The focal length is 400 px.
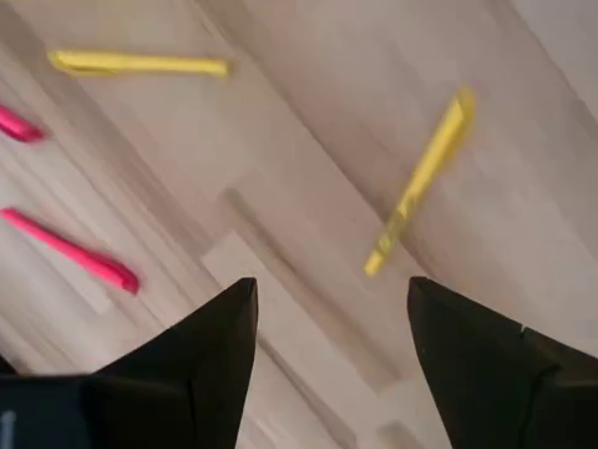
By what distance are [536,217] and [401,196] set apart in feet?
0.289

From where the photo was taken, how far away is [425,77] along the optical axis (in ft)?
0.834

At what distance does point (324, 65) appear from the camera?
0.867ft

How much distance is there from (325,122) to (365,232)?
8.2 centimetres

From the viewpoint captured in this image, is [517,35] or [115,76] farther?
[115,76]

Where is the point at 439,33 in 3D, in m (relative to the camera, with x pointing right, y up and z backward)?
(0.086, 0.117, -0.246)

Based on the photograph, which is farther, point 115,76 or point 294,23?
point 115,76

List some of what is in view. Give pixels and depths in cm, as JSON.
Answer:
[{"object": "short yellow marker", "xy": [421, 181], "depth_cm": 26.7}]

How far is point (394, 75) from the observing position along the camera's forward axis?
25.8 centimetres

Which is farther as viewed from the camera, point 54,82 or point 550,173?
point 54,82

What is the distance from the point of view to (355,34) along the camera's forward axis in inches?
10.06

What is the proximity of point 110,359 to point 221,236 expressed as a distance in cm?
17.5

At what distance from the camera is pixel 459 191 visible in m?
0.269

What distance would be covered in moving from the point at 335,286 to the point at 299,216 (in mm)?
60

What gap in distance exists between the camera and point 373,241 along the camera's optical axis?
291mm

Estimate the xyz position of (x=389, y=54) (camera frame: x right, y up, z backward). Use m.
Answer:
(0.057, 0.107, -0.255)

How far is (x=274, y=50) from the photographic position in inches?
10.55

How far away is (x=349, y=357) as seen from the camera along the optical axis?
321 mm
